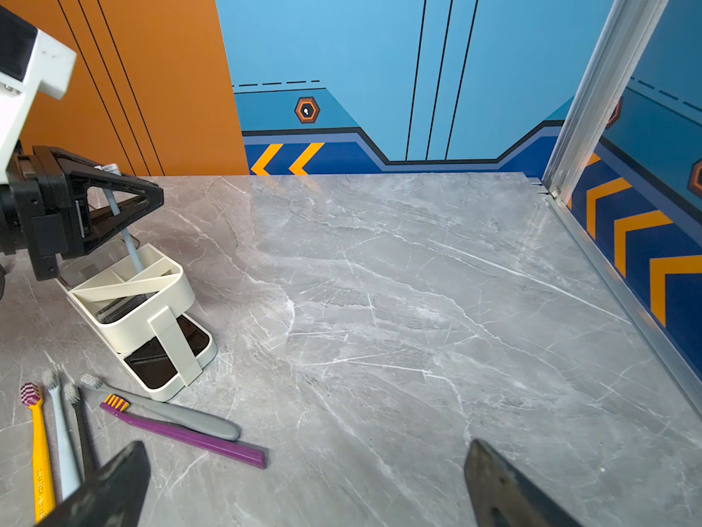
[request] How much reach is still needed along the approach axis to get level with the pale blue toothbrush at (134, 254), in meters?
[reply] ~0.219 meters
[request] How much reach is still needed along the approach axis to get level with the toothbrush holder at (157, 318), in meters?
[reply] ~0.166 meters
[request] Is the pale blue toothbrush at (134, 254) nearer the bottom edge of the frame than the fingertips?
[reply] no
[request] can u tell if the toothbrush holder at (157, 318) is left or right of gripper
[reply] left
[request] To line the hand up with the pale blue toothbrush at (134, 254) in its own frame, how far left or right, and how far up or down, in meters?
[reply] 0.168 meters to the left; 0.032 meters down
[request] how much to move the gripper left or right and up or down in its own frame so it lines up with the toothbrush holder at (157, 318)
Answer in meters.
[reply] 0.131 meters to the left; 0.065 meters down
